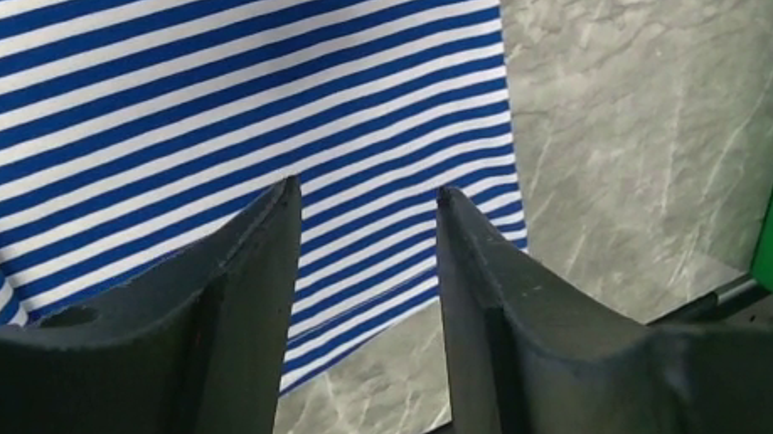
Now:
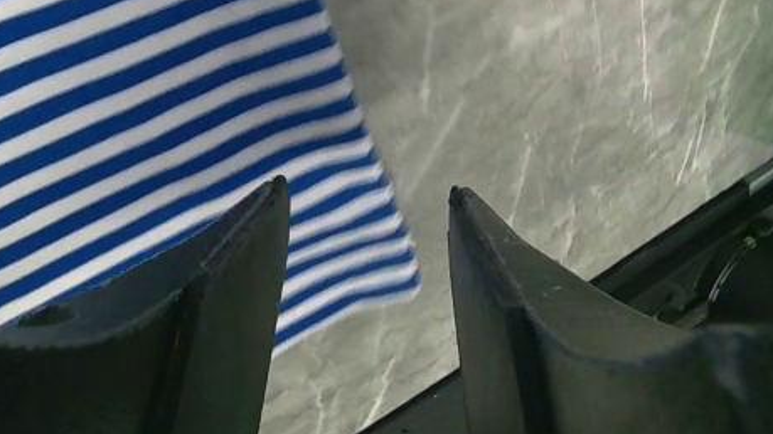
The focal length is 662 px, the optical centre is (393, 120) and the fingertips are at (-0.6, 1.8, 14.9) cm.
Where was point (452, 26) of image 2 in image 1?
[559, 143]
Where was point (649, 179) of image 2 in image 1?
[652, 276]
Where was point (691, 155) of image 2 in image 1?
[683, 264]
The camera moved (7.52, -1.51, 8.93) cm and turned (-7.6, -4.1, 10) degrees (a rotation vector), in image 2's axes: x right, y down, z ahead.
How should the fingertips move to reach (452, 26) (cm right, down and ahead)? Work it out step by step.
Match in image 1: (559, 143)
Lens distortion: small
With the camera's turn undone = (559, 143) rotated by (7.6, 4.1, -10) degrees = (605, 21)
Disparity in x = 605 - 452 = 153 px
Pixels from centre = 605 - 393 = 212 px
Depth = (focal length * move right - pixels from centre * move ahead) / disparity = (662 * 7.52 - 212 * 8.93) / 153 = (4978.24 - 1893.16) / 153 = 3085.08 / 153 = 20.2 cm
Right of the camera = (x - centre x) * depth / focal length = (452 - 393) * 20.2 / 662 = 1.8 cm
Down from the camera = (y - centre y) * depth / focal length = (26 - 120) * 20.2 / 662 = -2.9 cm
Offset = (right, down, depth) - fingertips = (1.8, -2.9, 20.2) - (-0.6, 1.8, 14.9) = (2.4, -4.7, 5.3) cm
Would the fingertips close on that exact spot? no
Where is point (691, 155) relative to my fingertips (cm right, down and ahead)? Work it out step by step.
Match in image 1: (683, 264)
Lens distortion: small
With the camera's turn undone = (683, 264) rotated by (7.6, 4.1, -10) degrees = (750, 121)
Disparity in x = 750 - 691 = 59 px
Pixels from centre = 750 - 393 = 357 px
Depth = (focal length * move right - pixels from centre * move ahead) / disparity = (662 * 7.52 - 357 * 8.93) / 59 = (4978.24 - 3188.01) / 59 = 1790.23 / 59 = 30.3 cm
Right of the camera = (x - centre x) * depth / focal length = (691 - 393) * 30.3 / 662 = 13.6 cm
Down from the camera = (y - centre y) * depth / focal length = (155 - 120) * 30.3 / 662 = 1.6 cm
Offset = (right, down, depth) - fingertips = (13.6, 1.6, 30.3) - (-0.6, 1.8, 14.9) = (14.2, -0.2, 15.4) cm
Would the fingertips close on that exact spot? no
